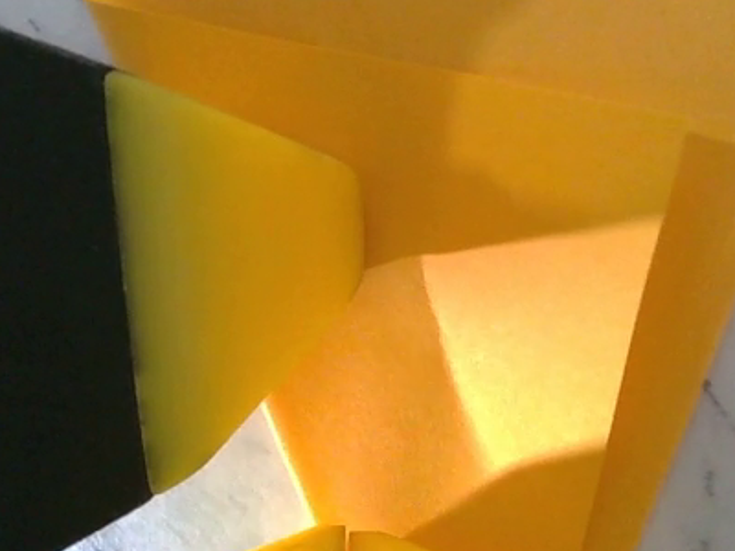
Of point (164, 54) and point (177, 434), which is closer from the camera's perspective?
point (177, 434)

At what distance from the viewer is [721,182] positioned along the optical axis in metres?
0.070

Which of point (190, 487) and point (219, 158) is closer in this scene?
point (219, 158)

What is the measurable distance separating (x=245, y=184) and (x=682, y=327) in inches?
1.78

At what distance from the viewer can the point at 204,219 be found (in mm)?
61

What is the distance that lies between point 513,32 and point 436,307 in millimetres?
32

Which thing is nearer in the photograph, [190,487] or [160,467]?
[160,467]

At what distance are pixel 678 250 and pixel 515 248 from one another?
0.054 feet

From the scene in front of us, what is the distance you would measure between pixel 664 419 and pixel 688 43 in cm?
3.7

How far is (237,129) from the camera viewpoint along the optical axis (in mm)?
63

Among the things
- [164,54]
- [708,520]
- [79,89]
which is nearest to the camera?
[79,89]

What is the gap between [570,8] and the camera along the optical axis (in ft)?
0.249

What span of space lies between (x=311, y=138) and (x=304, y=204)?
22 mm

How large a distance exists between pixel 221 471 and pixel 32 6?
0.084 m

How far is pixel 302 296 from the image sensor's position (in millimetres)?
75

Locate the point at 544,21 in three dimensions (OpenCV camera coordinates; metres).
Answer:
(0.019, -0.027, 0.077)

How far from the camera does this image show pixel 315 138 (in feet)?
0.302

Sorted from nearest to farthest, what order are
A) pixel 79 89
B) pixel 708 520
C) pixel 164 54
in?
1. pixel 79 89
2. pixel 708 520
3. pixel 164 54

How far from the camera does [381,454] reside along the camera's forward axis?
0.299ft

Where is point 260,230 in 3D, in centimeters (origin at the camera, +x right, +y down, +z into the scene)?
(-1.0, -0.4, 6.7)

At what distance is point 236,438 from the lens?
10.4 cm

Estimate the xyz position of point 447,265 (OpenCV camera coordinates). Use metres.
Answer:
(0.009, -0.001, 0.084)

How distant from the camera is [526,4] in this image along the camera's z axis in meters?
0.078
